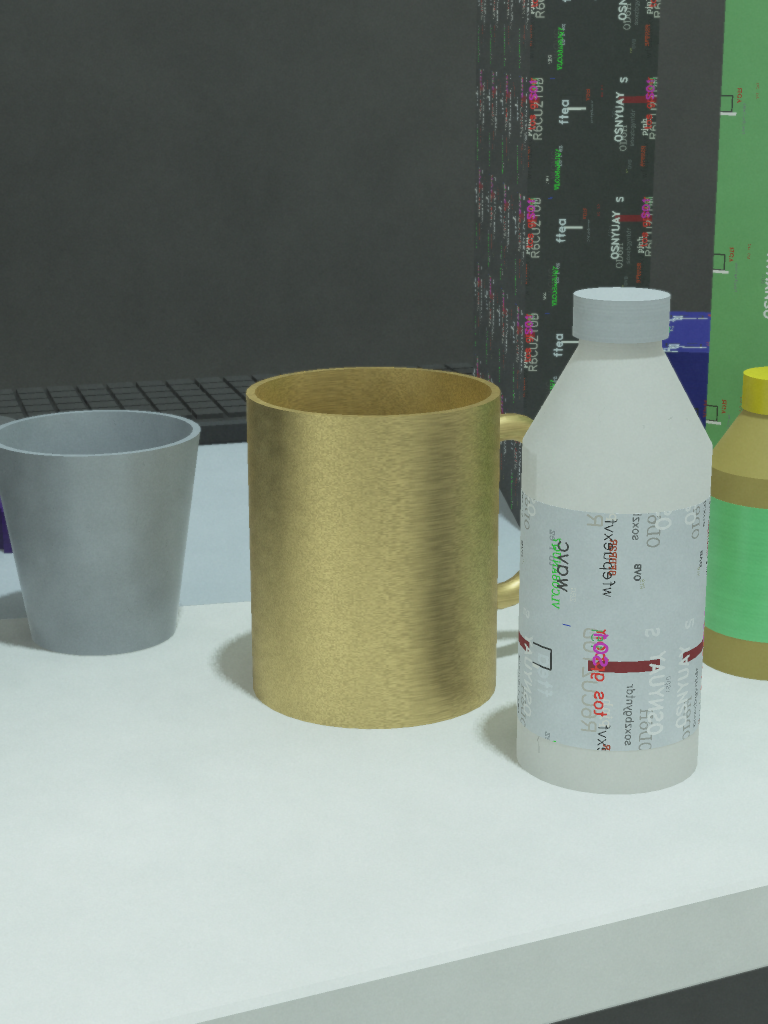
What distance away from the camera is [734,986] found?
1.653m

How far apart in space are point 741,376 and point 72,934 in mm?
367

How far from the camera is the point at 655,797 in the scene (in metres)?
0.560

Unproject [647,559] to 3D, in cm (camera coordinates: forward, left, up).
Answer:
(54.2, -8.1, -1.5)

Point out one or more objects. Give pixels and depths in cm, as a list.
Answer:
- mug (376,543): 59.7 cm
- bottle (613,559): 54.2 cm

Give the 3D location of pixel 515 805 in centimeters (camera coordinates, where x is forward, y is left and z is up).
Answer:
(55.5, -4.1, -9.2)

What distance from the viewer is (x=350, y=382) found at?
0.671 meters

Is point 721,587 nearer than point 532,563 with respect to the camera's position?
No

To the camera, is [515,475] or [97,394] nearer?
[515,475]

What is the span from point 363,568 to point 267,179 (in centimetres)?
87.9

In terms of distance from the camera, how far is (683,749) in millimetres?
568

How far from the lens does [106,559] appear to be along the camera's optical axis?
672mm

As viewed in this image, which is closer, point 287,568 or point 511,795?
point 511,795

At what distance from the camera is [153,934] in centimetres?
47.6

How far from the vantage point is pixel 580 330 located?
1.792 ft

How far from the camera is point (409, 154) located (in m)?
1.473

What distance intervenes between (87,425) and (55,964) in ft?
1.025

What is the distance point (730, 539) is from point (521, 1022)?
235mm
